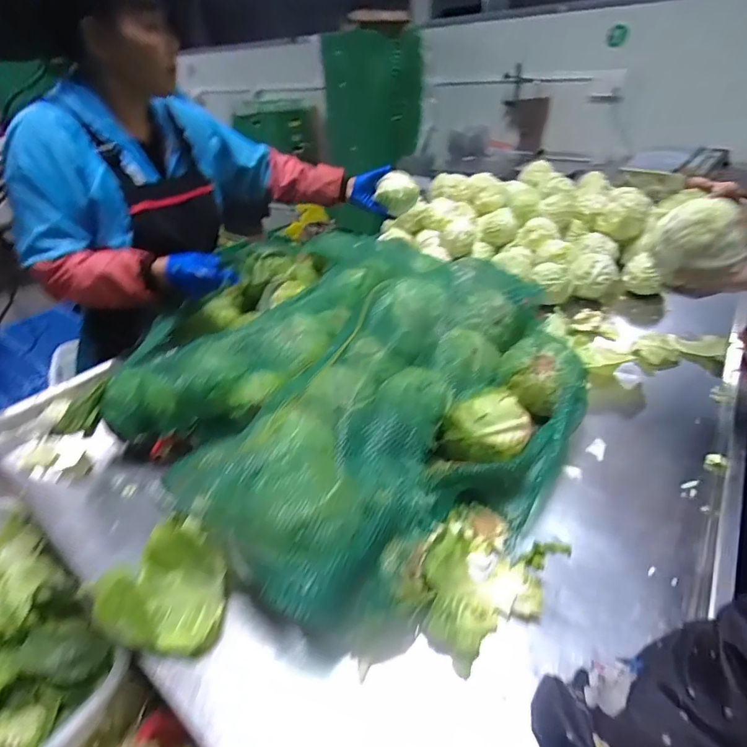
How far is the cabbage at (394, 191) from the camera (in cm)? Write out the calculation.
Endpoints: (381, 206), (413, 177)
Real span ≈ 11.9 cm
Span in pixels = √((413 − 381)² + (206 − 177)²) = 43 px
Focal length ≈ 410 px
Distance = focal length × real span / span in pixels = 410 × 11.9 / 43 = 113.5 cm
